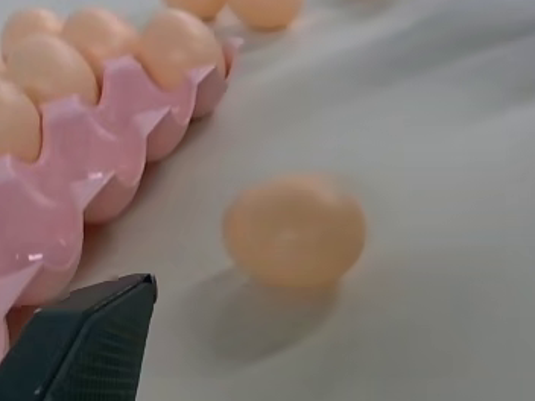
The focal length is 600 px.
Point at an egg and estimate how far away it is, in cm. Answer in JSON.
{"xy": [294, 230], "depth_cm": 18.4}
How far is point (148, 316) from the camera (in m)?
0.100
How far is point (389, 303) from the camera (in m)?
0.199
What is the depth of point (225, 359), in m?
0.192
